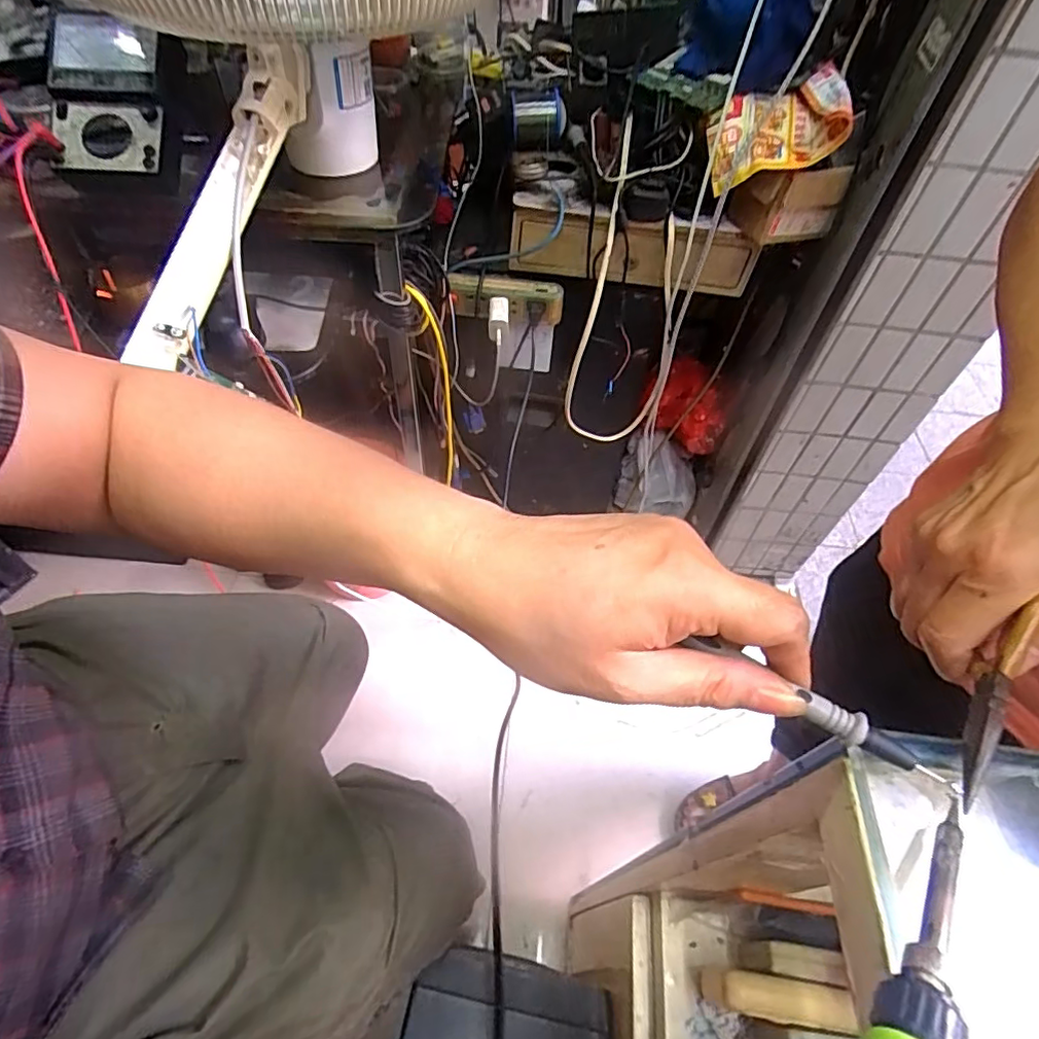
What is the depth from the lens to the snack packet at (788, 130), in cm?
71.1
